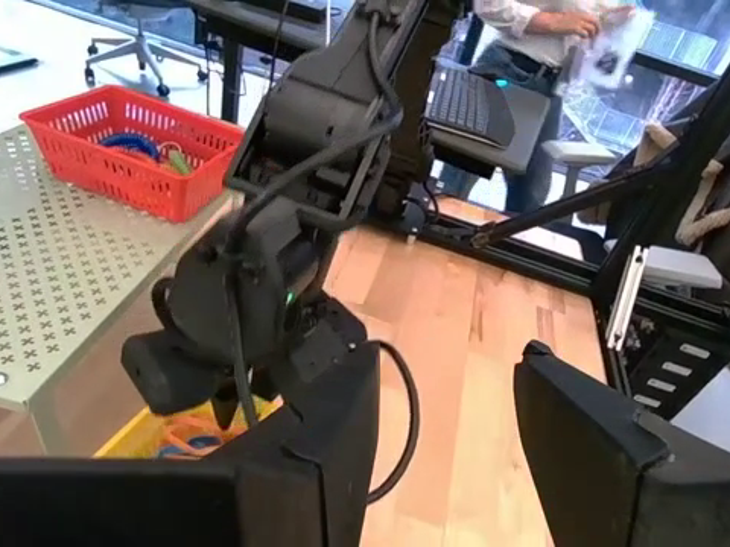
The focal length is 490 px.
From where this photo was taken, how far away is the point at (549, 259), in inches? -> I'd estimate 30.2 inches.
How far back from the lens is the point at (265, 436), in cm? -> Approximately 6.5 centimetres.
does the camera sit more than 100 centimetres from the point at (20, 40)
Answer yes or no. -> Yes.
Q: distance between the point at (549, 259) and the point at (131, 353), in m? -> Just about 0.642 metres.
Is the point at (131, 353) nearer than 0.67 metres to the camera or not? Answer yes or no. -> Yes.
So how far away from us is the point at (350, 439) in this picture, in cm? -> I'd estimate 7.3 centimetres.
